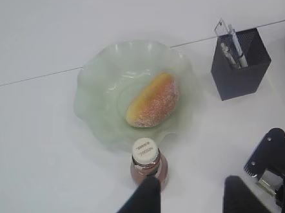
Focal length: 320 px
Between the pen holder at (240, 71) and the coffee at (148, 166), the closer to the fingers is the coffee.
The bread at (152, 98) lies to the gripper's left.
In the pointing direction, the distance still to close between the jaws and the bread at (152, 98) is 41.3 cm.
